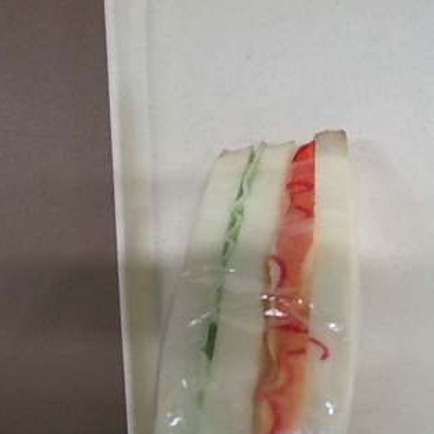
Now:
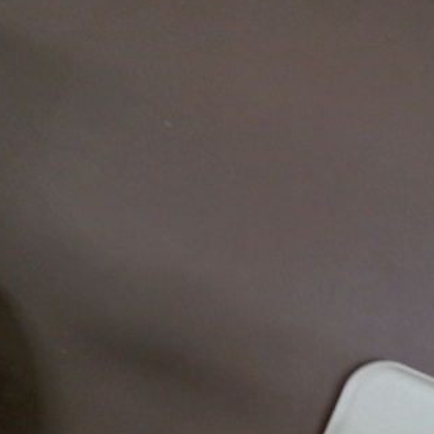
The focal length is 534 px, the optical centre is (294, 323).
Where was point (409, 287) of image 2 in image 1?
out of view
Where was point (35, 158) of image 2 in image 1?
out of view
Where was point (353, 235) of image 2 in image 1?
out of view
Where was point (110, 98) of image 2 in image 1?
out of view
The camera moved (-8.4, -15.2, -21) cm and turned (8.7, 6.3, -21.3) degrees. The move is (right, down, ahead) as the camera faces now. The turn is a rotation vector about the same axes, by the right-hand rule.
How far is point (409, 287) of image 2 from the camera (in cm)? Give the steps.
Same point in image 1: out of view, so can't triangulate
Depth by eye ≈ 41.3 cm
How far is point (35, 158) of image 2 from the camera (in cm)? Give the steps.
Same point in image 1: out of view, so can't triangulate
Depth by eye ≈ 41.9 cm
